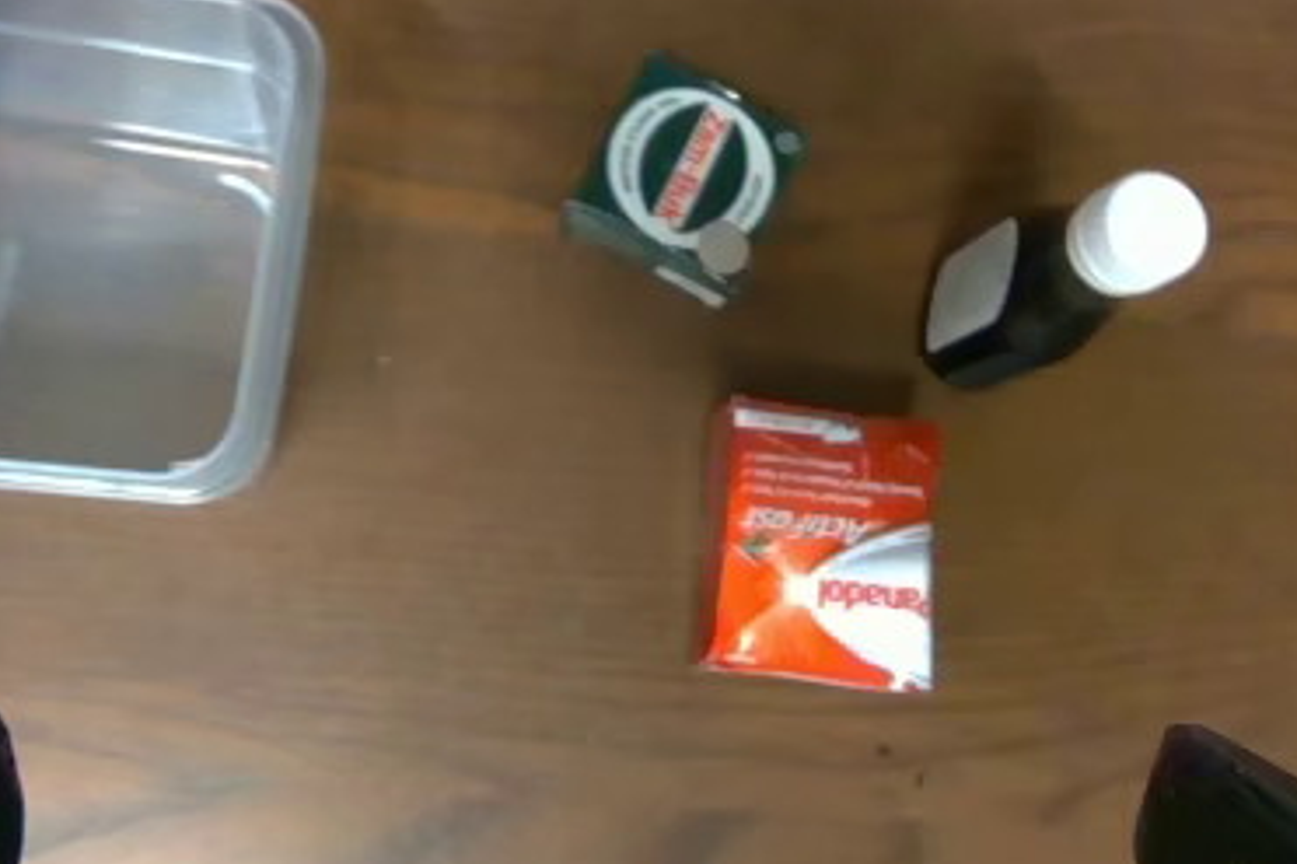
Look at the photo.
**Ignoring how they appear in the image, which is bigger: the small green box at pixel column 683, row 183 or the white cap at pixel column 1141, row 222?**
The small green box.

**The white cap at pixel column 1141, row 222 is fixed in place; which horizontal direction should the small green box at pixel column 683, row 183 be shifted to reach it?**
Right.

